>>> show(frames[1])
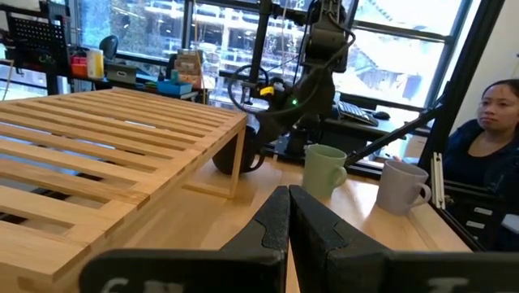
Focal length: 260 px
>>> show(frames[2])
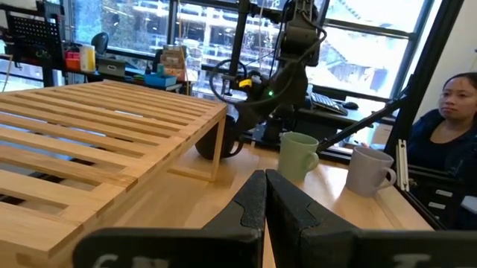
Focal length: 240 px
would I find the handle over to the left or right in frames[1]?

right

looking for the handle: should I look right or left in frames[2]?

right

